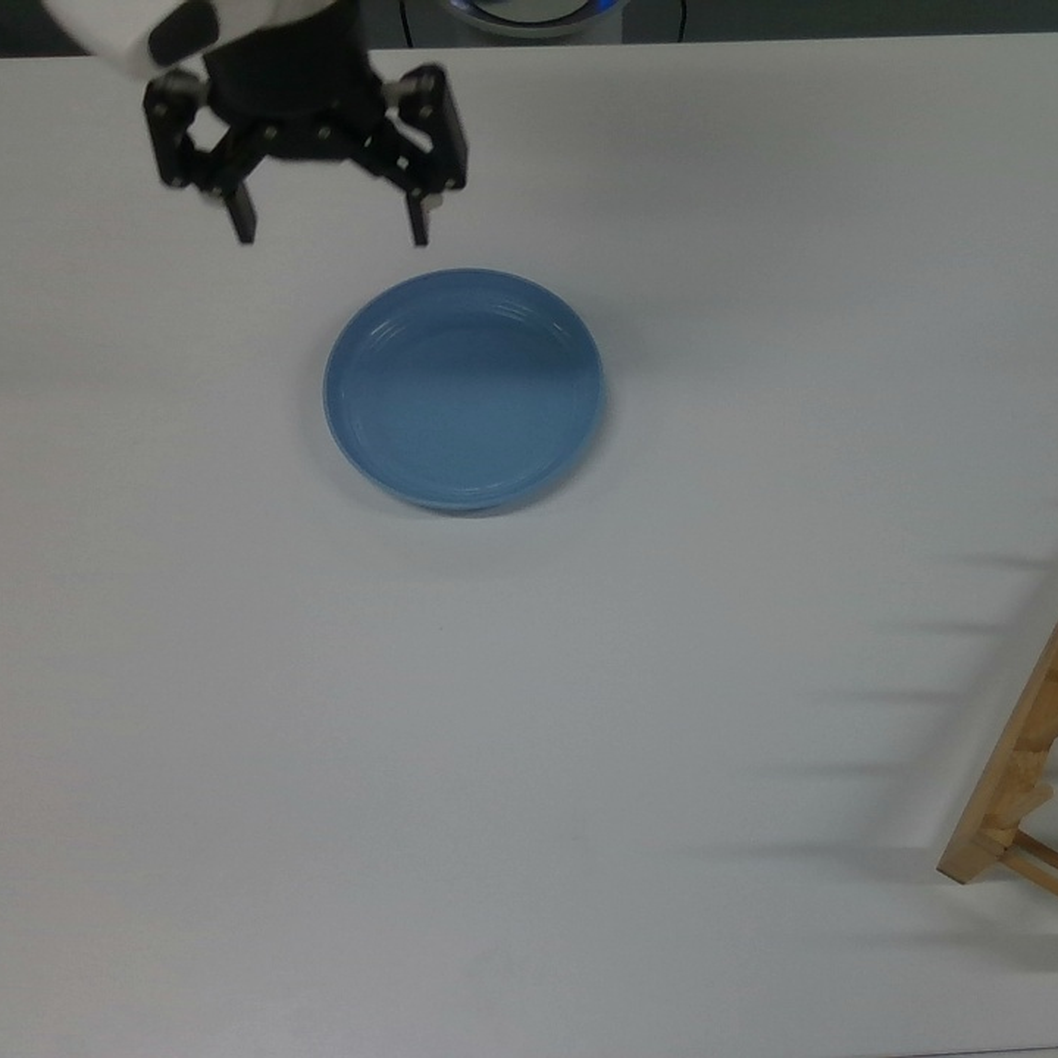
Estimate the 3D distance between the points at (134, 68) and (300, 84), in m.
0.082
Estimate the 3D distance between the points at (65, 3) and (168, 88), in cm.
10.5
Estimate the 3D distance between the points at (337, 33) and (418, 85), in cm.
5.7
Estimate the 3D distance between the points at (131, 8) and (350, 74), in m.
0.109
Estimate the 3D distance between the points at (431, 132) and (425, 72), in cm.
2.8
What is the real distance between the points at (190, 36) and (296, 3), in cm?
4.5
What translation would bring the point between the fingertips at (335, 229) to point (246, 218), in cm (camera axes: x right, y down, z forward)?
-4.3, -0.2, -1.7
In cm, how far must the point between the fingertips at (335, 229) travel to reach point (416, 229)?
4.9
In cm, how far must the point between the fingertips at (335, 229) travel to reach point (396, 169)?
7.2
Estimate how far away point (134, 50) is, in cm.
50.8
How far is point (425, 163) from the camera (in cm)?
66.6
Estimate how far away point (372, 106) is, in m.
0.620
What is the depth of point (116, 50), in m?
0.506
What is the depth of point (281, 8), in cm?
53.5
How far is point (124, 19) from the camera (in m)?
0.504
